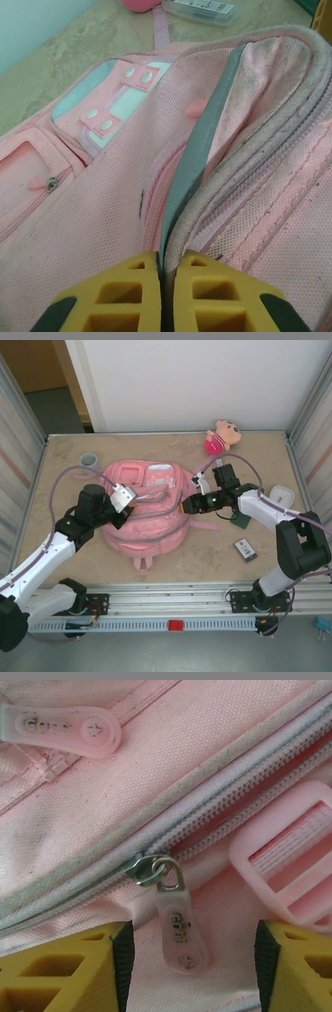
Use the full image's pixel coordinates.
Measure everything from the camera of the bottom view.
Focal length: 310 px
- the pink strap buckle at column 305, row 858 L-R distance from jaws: Right 3.0 cm.
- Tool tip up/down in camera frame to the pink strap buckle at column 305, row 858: Up.
